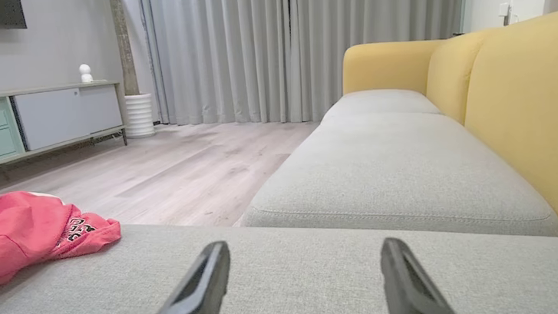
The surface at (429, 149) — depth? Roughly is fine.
Around 913 millimeters

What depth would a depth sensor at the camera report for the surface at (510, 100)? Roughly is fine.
Around 996 millimeters

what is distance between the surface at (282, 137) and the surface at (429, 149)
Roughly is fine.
Around 2287 millimeters

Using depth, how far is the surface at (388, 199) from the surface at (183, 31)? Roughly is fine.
Around 3838 millimeters

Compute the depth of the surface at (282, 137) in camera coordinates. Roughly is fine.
Around 3172 millimeters

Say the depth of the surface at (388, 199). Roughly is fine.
Around 649 millimeters

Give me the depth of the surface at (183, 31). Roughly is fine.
Around 4073 millimeters

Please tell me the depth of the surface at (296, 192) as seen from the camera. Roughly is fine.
Around 710 millimeters

